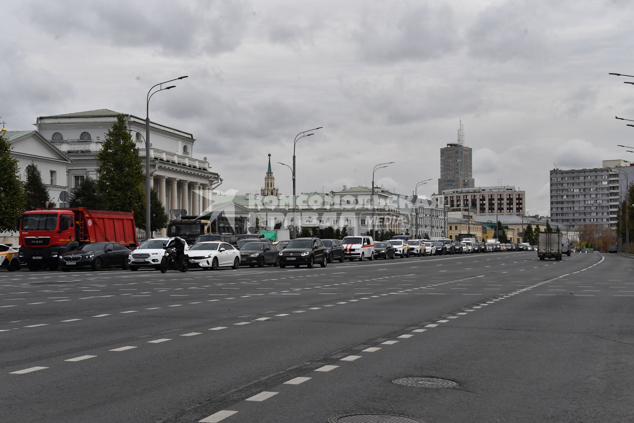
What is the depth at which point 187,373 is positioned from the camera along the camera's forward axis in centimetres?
797

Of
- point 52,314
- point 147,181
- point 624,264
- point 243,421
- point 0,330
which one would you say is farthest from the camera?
point 624,264

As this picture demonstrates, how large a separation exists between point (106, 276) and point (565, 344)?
23.0 meters

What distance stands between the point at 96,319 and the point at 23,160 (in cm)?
6253

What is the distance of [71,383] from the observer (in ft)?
24.4

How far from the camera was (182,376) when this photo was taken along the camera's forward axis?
307 inches

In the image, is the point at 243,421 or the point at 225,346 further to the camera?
the point at 225,346

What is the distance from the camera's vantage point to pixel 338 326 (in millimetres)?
12516

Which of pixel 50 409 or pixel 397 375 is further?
pixel 397 375

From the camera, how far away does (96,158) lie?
64.1 m

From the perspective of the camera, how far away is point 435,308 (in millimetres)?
15969

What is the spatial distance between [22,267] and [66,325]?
32549 millimetres

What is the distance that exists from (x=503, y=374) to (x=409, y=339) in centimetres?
282

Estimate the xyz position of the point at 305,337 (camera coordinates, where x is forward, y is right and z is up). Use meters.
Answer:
(11.05, -0.17, -1.91)

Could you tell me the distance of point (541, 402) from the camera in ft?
22.2

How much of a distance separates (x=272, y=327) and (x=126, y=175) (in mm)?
46750

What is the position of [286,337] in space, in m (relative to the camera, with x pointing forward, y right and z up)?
(11.02, -0.46, -1.91)

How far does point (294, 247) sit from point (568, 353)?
3056 centimetres

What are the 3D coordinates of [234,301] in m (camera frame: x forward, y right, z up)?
(17.39, -1.98, -2.16)

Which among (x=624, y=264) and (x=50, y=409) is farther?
(x=624, y=264)

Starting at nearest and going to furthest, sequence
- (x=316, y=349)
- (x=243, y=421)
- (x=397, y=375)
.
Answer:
(x=243, y=421)
(x=397, y=375)
(x=316, y=349)

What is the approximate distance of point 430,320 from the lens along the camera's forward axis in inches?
538

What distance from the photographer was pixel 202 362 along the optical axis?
28.6 ft
